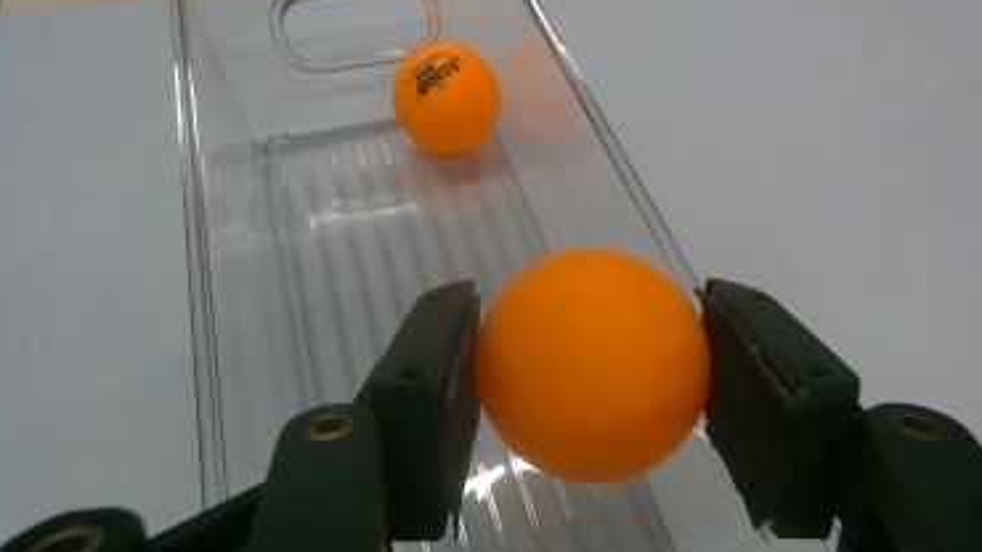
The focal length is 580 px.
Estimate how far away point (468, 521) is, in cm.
16.6
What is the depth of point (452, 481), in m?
0.08
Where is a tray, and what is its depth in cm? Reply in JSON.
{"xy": [301, 226], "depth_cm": 21.0}
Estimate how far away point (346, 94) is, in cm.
24.5
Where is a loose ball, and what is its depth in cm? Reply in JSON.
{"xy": [444, 99], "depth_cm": 19.9}
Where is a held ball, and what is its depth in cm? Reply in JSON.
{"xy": [595, 364], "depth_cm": 7.5}
